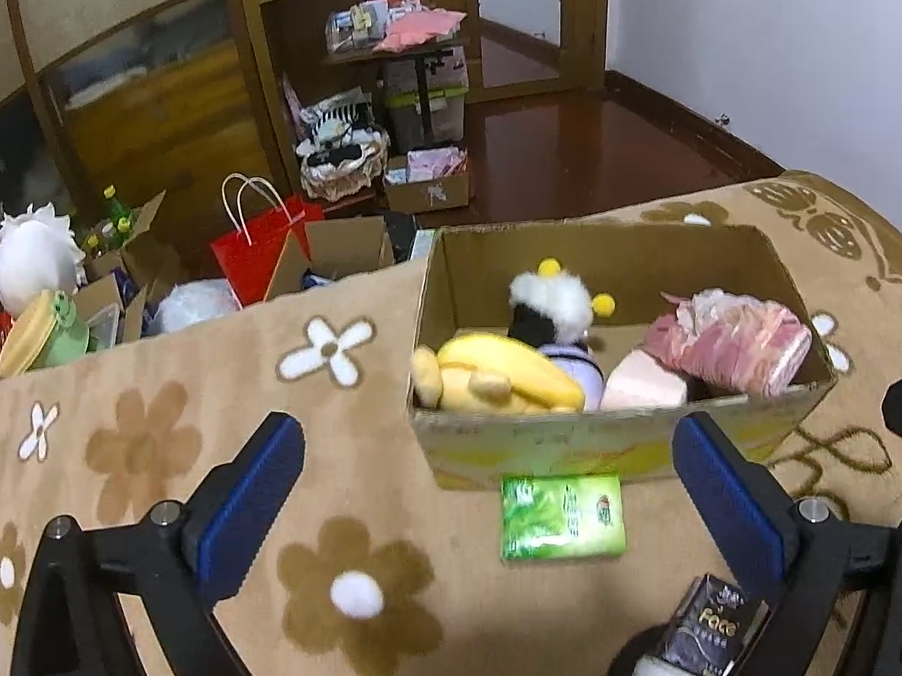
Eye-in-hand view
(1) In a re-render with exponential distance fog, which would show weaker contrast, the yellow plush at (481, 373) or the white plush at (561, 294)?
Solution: The white plush
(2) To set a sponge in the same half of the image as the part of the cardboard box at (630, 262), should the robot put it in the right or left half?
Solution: Right
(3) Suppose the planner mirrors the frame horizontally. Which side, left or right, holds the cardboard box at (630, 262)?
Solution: Left
